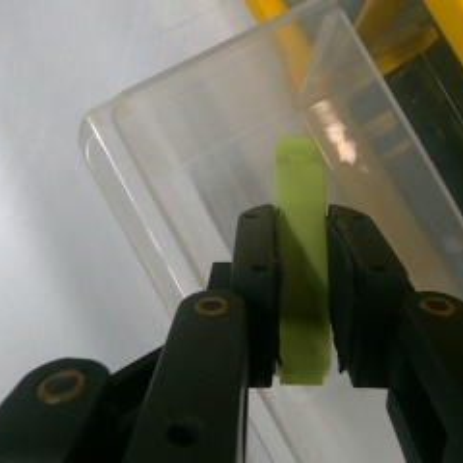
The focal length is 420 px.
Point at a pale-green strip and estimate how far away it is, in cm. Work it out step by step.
Position in the image: (299, 170)
Opposite edges: (302, 137), (305, 382)
Span in the image = √((305 − 302)² + (382 − 137)²) = 245 px
Physical span ≈ 6.0 cm
Distance = focal length × physical span / span in the image = 420 × 6.0 / 245 = 10.3 cm
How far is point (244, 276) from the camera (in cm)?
7.8
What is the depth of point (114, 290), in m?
0.199
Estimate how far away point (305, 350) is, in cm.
9.2
